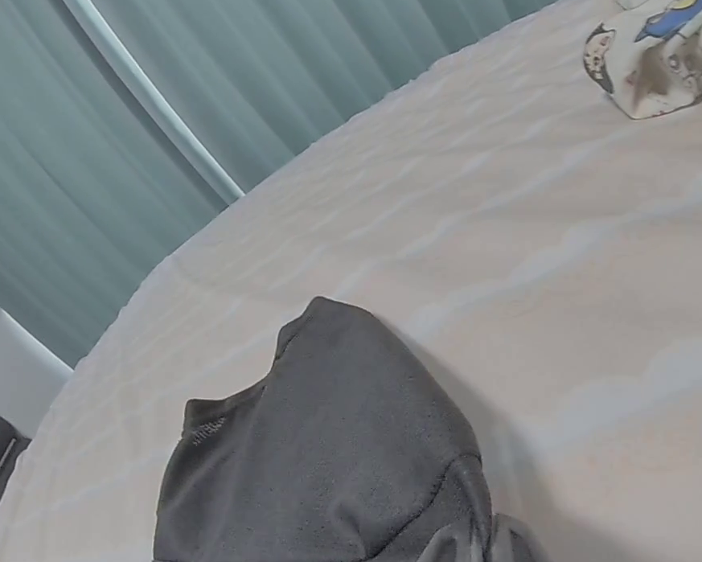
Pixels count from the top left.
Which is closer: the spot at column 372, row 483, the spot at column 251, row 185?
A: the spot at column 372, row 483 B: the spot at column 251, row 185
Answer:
A
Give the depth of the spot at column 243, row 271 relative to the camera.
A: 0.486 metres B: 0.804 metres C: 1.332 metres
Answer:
A
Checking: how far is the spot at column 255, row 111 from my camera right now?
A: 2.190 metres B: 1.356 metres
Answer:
B
